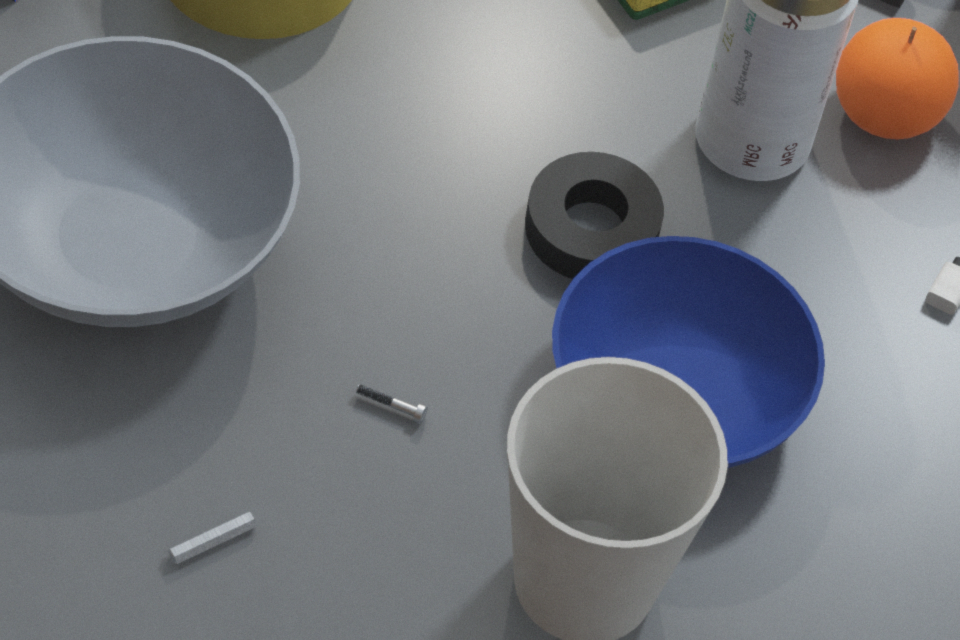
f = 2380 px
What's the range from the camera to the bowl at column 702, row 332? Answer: Roughly 115.7 centimeters from the viewpoint.
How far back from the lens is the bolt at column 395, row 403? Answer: I'd estimate 111.6 centimeters.
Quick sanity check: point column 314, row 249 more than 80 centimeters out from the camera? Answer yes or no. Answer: yes
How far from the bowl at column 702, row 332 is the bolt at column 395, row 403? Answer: roughly 15.7 centimeters
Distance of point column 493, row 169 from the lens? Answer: Close to 120.8 centimeters.
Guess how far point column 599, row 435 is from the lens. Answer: Looks like 104.6 centimeters.
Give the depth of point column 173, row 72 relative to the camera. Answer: About 117.6 centimeters from the camera.
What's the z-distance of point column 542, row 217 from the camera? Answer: The camera is 117.0 centimeters from point column 542, row 217.
